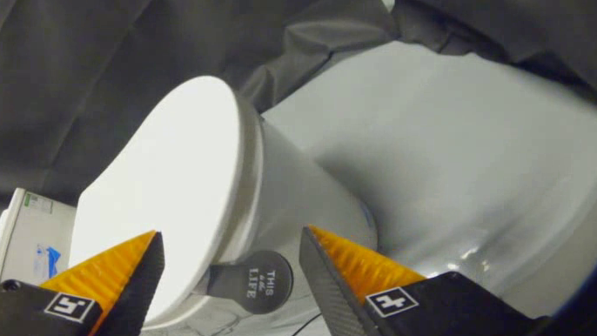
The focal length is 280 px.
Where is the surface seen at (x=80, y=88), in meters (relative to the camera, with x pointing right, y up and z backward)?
(-0.725, 0.286, -0.695)

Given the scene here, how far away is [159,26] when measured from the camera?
2.286ft

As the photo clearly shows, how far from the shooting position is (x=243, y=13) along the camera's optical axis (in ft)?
2.551

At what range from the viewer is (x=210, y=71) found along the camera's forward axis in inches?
36.05

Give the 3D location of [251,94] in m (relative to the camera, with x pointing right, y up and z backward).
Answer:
(-0.175, 0.324, -1.038)

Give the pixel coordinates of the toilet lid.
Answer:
[164,188]

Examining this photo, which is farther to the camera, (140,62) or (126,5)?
(140,62)

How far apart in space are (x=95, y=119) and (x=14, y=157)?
0.453 m

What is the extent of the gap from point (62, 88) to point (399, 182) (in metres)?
1.066

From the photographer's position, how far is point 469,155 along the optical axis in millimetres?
532

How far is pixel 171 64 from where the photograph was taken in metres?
0.823

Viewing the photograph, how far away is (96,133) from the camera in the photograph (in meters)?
0.855

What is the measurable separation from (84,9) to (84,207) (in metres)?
0.674

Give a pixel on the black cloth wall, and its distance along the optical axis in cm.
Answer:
[86,31], 56.9 cm

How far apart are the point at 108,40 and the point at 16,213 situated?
2.180ft

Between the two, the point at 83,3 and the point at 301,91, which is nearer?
the point at 83,3

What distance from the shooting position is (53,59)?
562mm

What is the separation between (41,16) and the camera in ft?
1.417

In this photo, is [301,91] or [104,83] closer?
[104,83]
